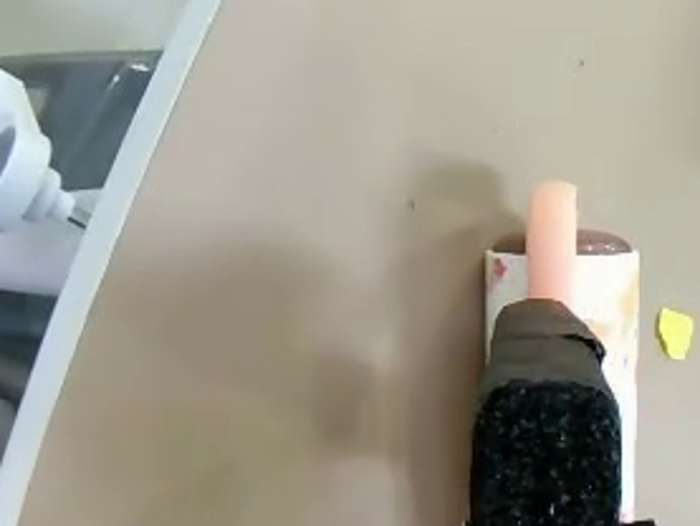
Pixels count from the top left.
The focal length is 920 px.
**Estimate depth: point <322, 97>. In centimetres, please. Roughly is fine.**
23

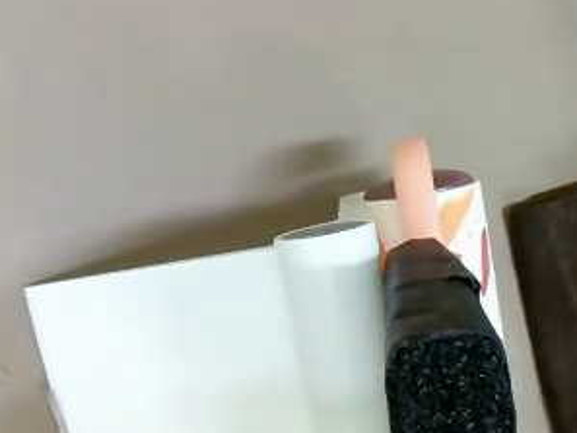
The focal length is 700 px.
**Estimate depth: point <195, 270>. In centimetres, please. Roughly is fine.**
20

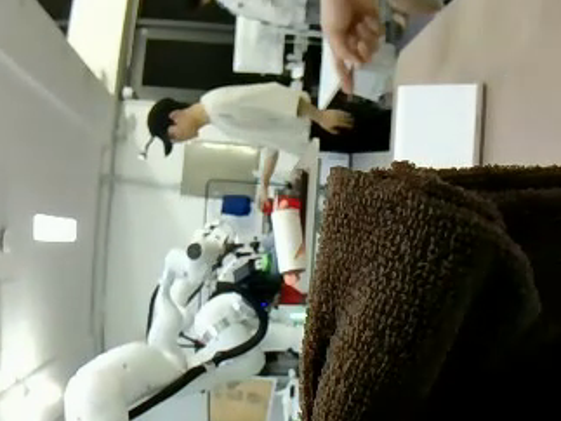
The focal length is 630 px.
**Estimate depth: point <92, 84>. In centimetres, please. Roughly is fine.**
561

